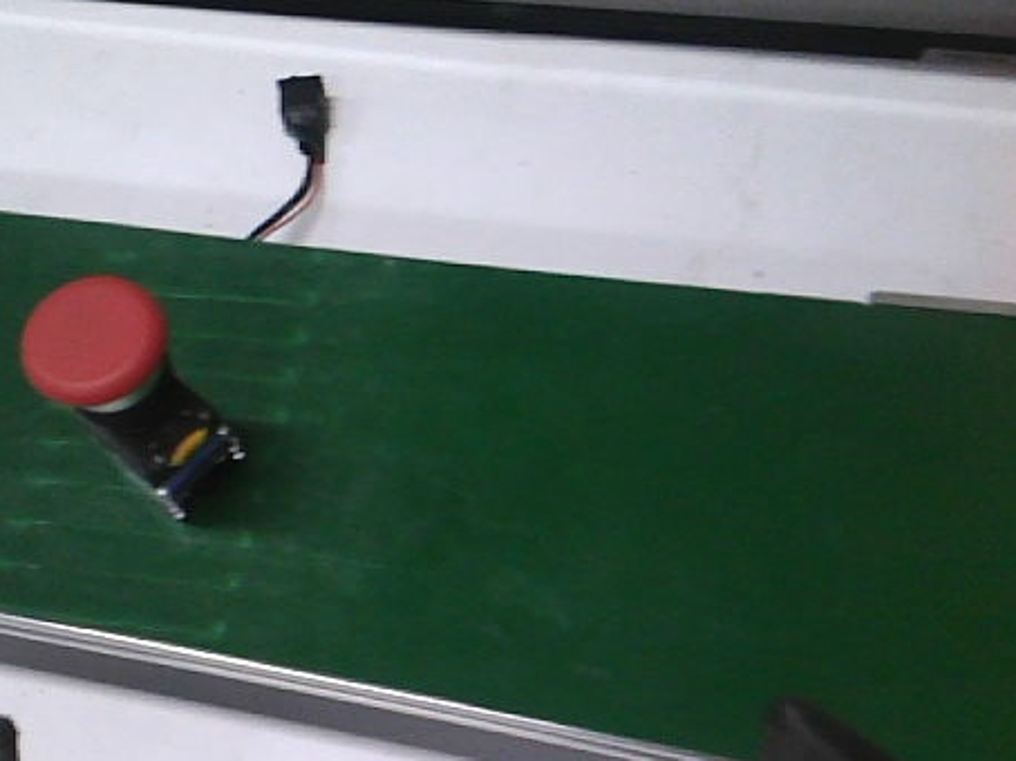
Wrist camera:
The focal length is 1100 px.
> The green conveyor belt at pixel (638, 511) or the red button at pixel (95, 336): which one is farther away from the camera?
That's the green conveyor belt.
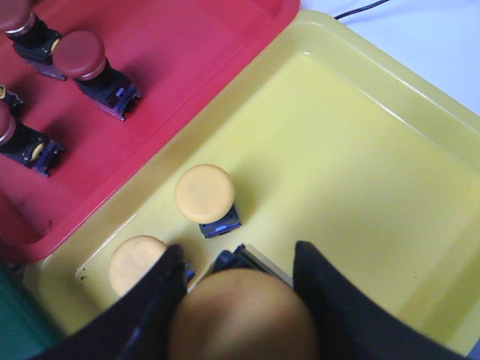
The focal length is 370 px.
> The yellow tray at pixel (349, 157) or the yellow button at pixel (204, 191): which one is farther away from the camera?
That's the yellow tray.
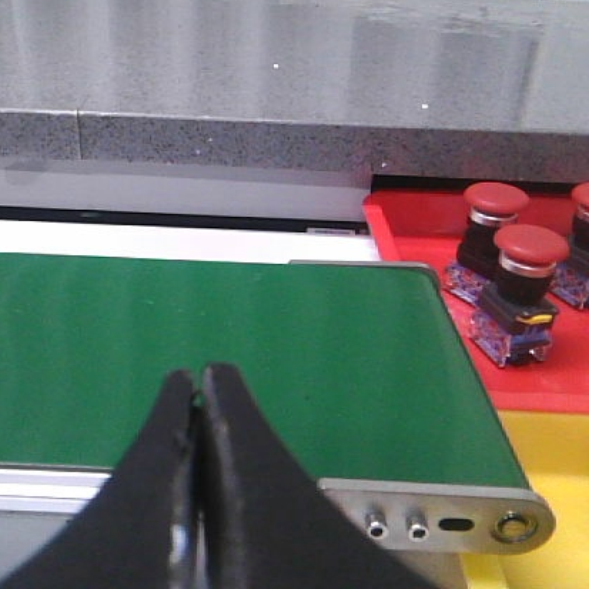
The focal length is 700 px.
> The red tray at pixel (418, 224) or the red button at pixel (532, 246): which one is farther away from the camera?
That's the red tray.
